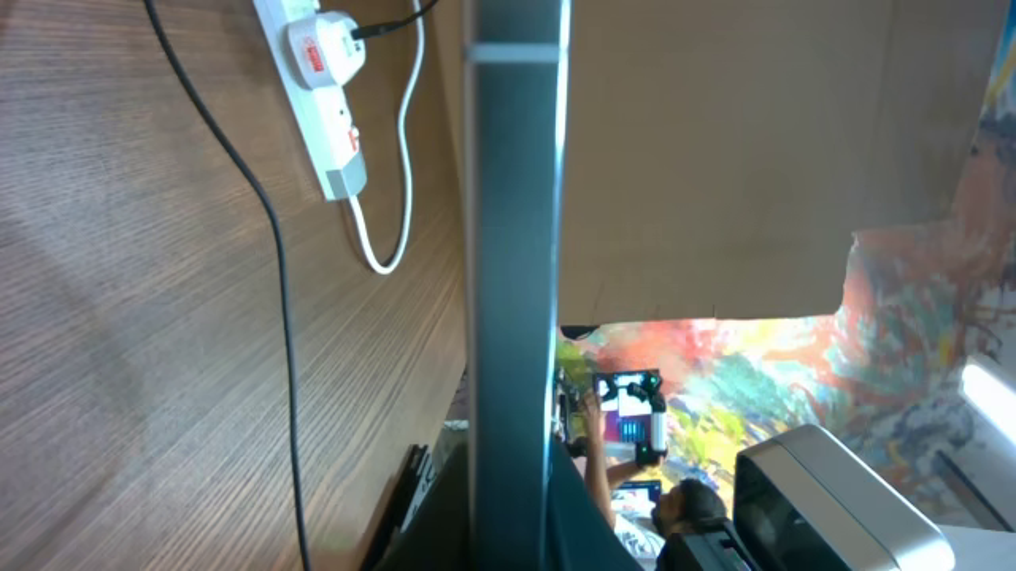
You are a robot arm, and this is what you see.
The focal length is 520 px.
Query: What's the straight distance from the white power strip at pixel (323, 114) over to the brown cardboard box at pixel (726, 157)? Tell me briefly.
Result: Somewhere around 605 mm.
